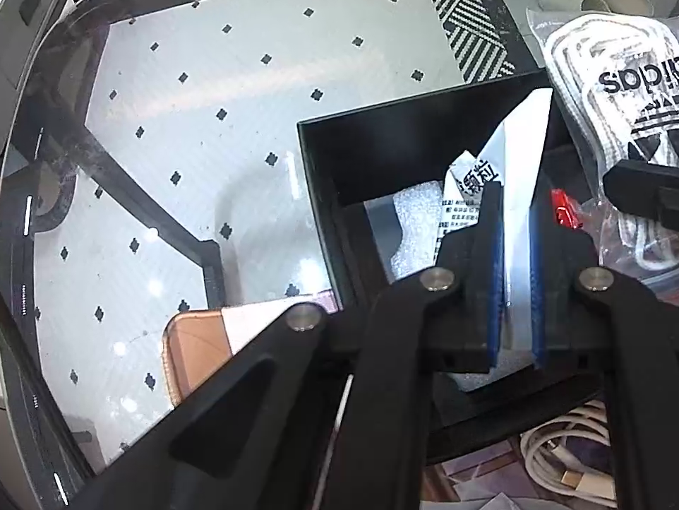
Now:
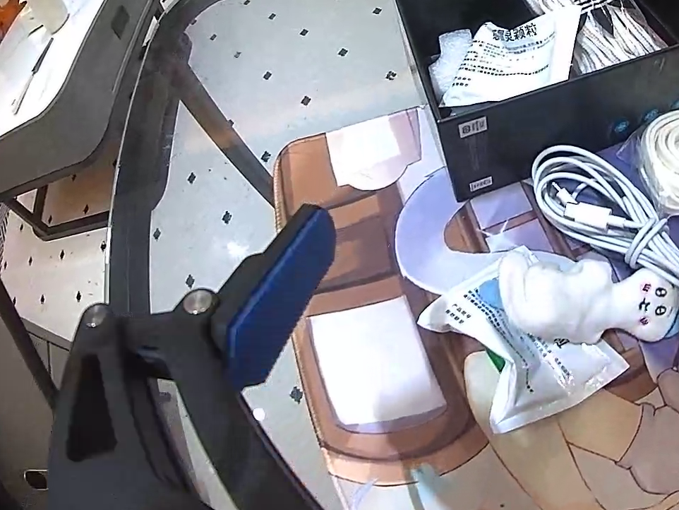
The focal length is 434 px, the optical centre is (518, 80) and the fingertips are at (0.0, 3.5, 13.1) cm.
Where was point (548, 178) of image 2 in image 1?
[541, 441]
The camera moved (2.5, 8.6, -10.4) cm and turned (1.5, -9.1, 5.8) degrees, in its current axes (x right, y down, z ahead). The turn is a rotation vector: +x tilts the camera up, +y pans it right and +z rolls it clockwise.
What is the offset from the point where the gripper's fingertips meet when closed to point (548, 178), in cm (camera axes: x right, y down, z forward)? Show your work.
In image 1: (541, 441)
Lens distortion: too large to triangulate
Depth ≈ 21.8 cm
Right of the camera = (x - centre x) × depth / focal length = (548 - 518) × 21.8 / 434 = 1.5 cm
Down from the camera = (y - centre y) × depth / focal length = (178 - 80) × 21.8 / 434 = 4.9 cm
Offset = (right, down, depth) - fingertips = (1.5, 4.9, 21.8) - (0.0, 3.5, 13.1) = (1.5, 1.4, 8.7) cm
Is that point where the fingertips would close? no
